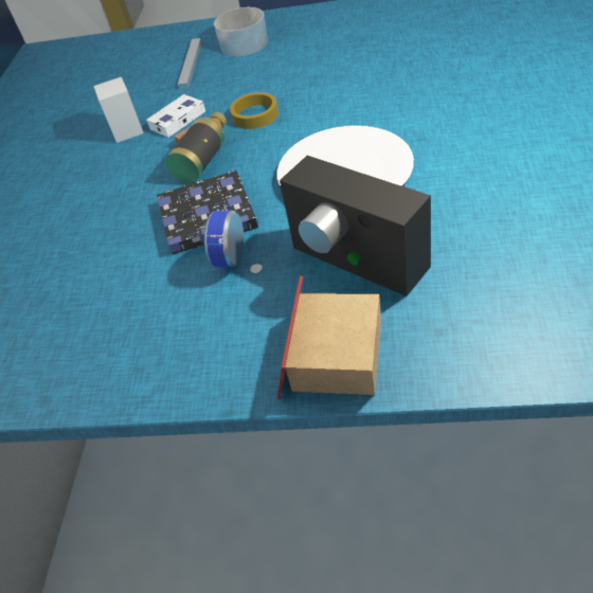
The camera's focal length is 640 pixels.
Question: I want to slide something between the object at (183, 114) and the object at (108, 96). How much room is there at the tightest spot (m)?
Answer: 0.015

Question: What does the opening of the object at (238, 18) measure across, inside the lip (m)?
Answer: 0.108

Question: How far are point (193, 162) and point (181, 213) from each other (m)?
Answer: 0.106

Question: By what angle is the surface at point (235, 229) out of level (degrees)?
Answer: 90

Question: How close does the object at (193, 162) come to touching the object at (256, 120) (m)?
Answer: 0.026

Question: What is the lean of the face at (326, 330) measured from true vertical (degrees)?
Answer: 90

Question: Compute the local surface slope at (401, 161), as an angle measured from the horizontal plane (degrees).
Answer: 14

